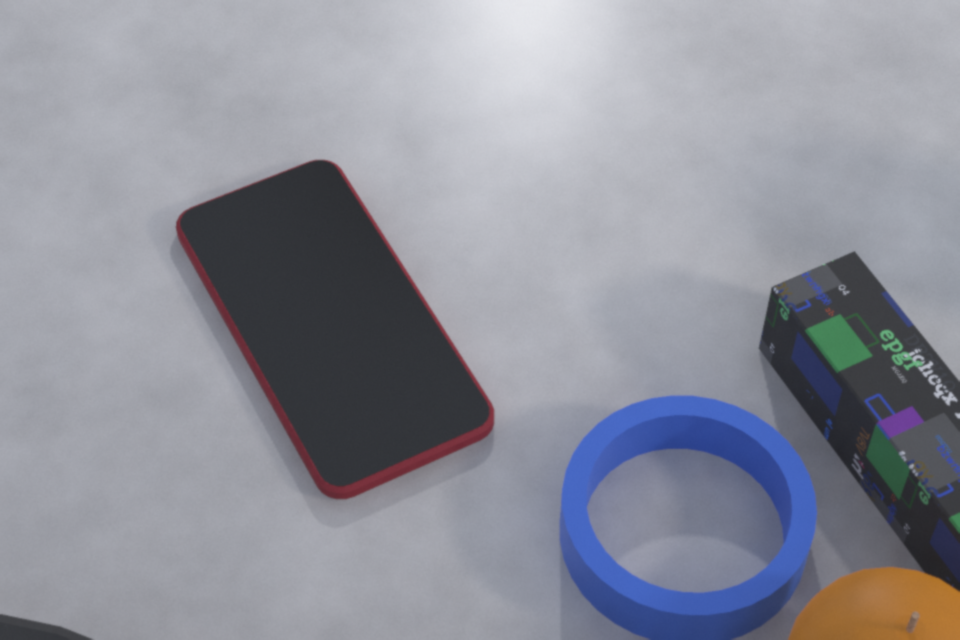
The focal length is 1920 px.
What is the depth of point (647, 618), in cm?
69.2
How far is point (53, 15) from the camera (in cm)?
89.0
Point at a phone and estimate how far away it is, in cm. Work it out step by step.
Location: (334, 329)
Endpoints: (252, 370), (412, 280)
Size in the image = √((412 − 252)² + (370 − 280)²) = 184 px
Physical size ≈ 7.6 cm
Depth = focal length × physical size ÷ size in the image = 1920 × 7.6 ÷ 184 = 79.3 cm
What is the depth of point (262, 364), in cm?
76.5
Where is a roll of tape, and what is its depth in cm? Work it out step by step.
Location: (712, 437)
Endpoints: (560, 517), (815, 517)
Size in the image = 815 − 560 = 255 px
Physical size ≈ 9.4 cm
Depth = focal length × physical size ÷ size in the image = 1920 × 9.4 ÷ 255 = 70.8 cm
